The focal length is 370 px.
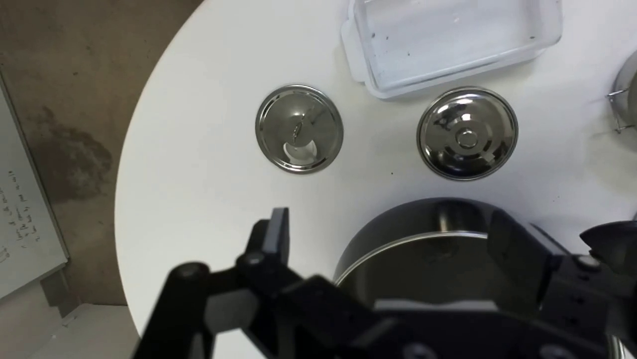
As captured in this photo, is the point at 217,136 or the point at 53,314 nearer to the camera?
the point at 217,136

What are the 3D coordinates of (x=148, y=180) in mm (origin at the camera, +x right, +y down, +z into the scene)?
(-230, 0, 492)

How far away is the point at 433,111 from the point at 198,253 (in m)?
0.36

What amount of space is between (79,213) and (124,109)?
533 mm

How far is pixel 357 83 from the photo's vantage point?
38.6cm

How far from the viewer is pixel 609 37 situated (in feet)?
1.04

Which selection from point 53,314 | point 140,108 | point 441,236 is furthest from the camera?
point 53,314

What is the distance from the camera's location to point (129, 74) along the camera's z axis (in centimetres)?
128.1

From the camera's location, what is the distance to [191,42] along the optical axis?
16.36 inches

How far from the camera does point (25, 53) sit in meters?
1.35

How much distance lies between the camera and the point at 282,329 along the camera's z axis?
9.9 centimetres

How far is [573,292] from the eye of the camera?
0.322 feet

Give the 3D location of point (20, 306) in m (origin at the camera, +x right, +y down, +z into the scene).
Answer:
(-1.134, 0.477, 1.390)

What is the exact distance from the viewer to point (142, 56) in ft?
4.10

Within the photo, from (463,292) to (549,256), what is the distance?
0.30 m

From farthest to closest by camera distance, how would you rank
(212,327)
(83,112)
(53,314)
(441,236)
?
(53,314)
(83,112)
(441,236)
(212,327)

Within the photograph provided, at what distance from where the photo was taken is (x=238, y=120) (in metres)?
0.43

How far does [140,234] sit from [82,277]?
1434 mm

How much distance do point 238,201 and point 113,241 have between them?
1338 millimetres

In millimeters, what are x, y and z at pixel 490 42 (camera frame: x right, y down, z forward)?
(160, -129, 340)

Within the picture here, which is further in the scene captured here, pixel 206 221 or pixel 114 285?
pixel 114 285

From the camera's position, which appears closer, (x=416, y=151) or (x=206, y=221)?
(x=416, y=151)

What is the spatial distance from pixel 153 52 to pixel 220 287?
132.7 centimetres
